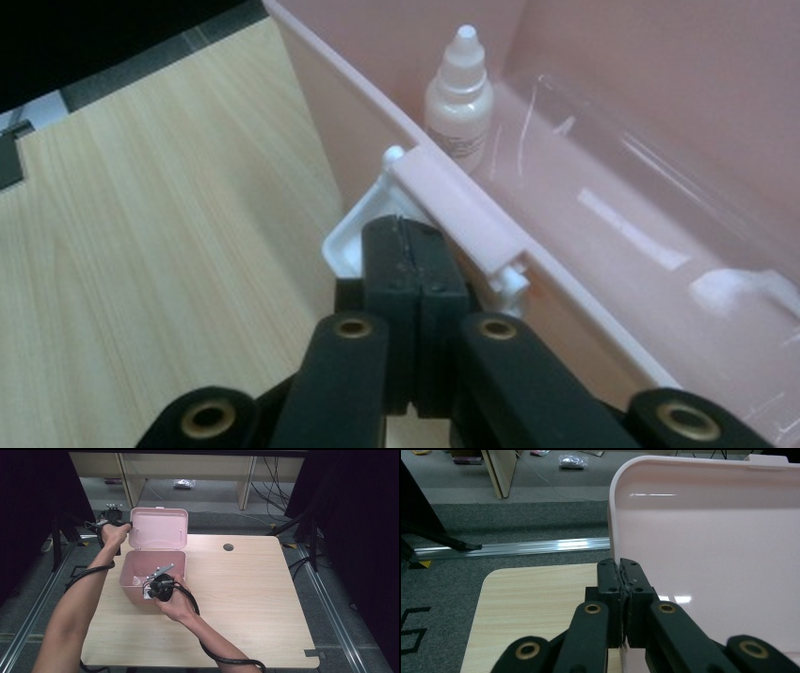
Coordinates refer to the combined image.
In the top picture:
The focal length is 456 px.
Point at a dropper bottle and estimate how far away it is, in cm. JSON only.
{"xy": [458, 95], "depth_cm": 19.1}
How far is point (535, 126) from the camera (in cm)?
25.3
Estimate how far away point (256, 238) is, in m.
0.240
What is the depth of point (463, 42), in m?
0.176
